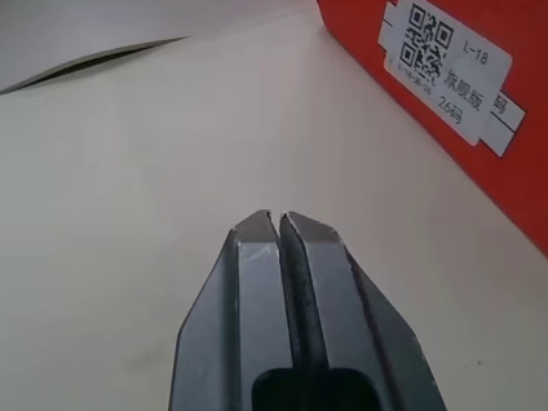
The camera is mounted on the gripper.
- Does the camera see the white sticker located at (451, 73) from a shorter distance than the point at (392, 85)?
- Yes
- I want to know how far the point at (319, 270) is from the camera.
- ~7.5 cm
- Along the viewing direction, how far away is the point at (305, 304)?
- ~7.0 cm
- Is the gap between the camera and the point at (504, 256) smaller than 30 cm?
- Yes
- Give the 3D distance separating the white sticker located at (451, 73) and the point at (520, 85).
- ~2.4 cm
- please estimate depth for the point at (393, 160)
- ~16.6 cm
